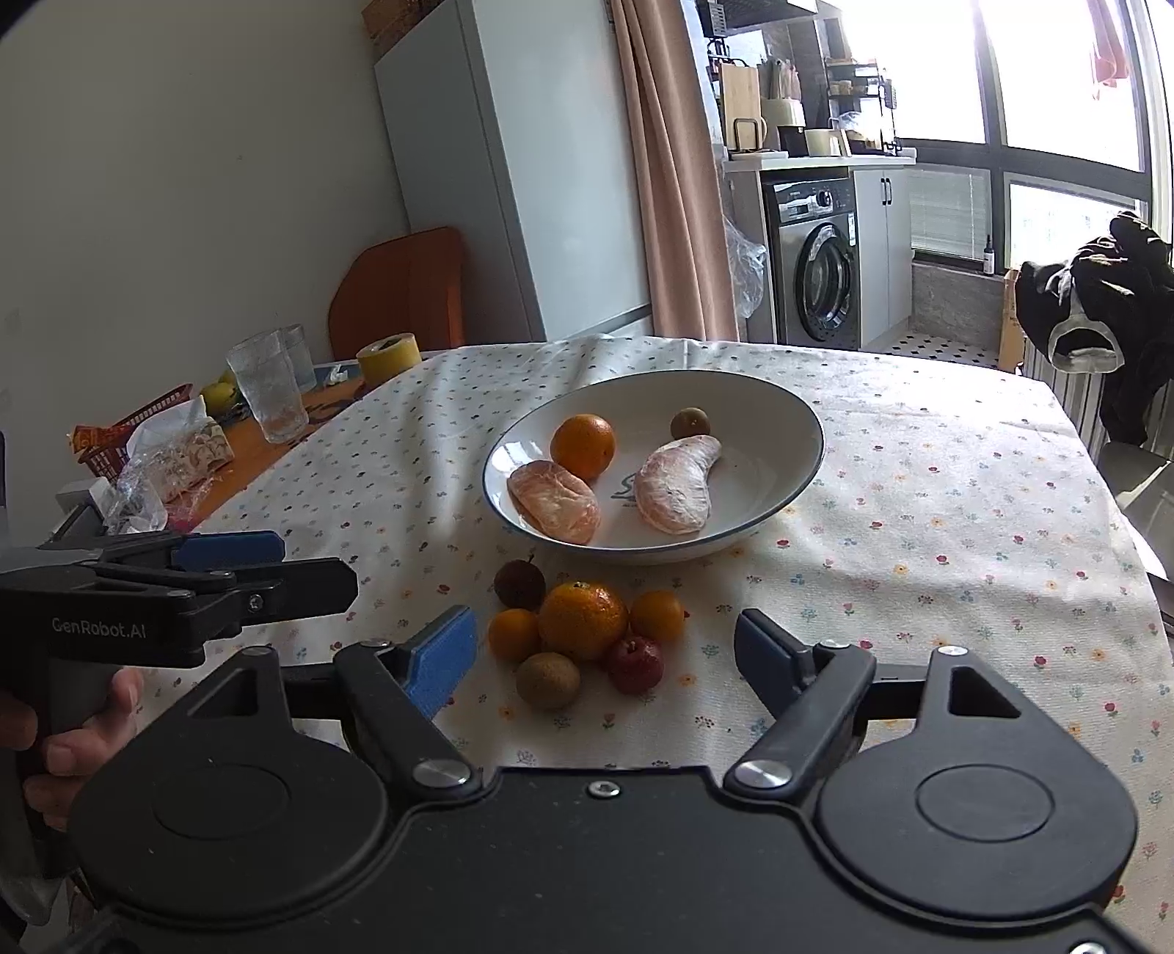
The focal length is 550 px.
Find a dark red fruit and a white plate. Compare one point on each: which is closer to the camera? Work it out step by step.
Dark red fruit: at (635, 665), depth: about 21.9 cm
White plate: at (797, 412), depth: about 33.4 cm
Compare the depths: 21.9 < 33.4
Closer to the camera: dark red fruit
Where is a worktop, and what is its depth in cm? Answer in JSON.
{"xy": [918, 558], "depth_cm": 25.0}
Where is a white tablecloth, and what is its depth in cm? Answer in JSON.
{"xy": [918, 470], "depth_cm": 31.2}
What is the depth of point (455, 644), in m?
0.114
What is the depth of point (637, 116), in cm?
106.7
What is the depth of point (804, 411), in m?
0.328
